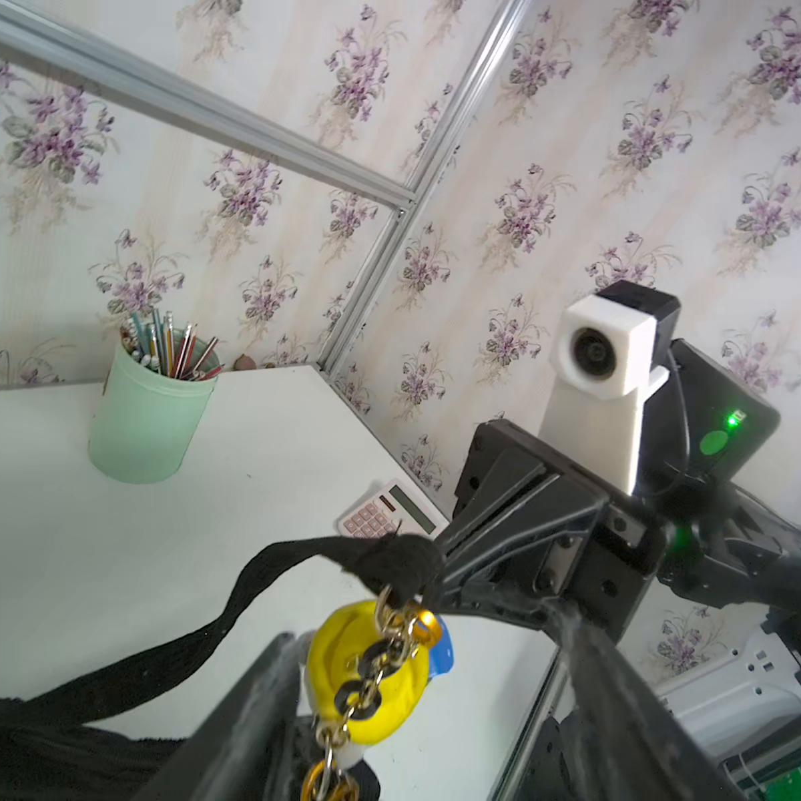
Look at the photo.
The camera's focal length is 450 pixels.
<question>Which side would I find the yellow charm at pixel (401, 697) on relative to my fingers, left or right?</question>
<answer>Left.</answer>
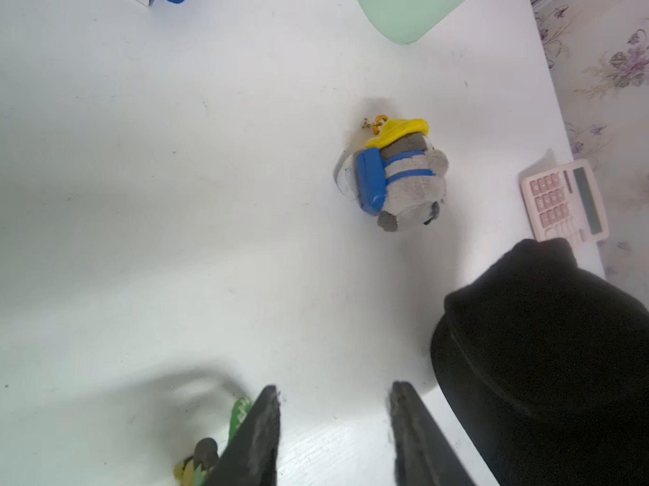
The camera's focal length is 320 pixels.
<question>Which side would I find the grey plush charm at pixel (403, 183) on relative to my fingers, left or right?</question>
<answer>Right.</answer>
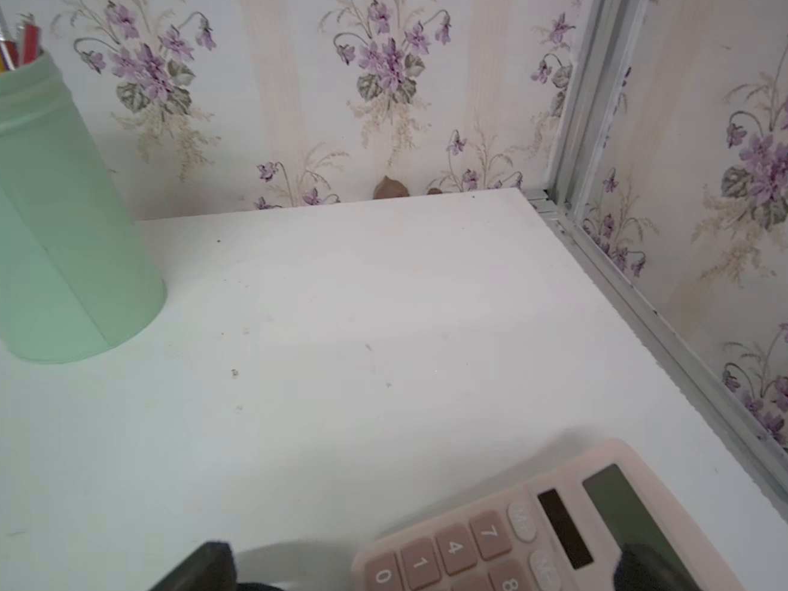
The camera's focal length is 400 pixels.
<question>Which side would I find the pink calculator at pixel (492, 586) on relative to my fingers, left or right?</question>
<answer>Right.</answer>
